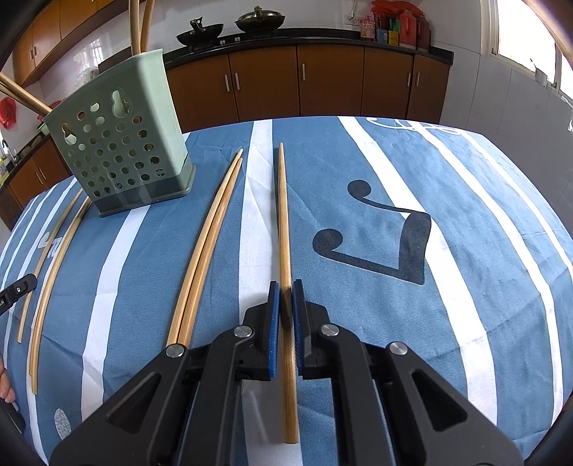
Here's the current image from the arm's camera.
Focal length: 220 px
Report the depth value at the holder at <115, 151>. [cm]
14.7
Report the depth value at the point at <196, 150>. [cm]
26.3
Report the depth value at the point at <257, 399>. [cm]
9.1
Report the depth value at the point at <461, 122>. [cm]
108.1
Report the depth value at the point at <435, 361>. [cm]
9.2
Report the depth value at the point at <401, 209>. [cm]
17.3
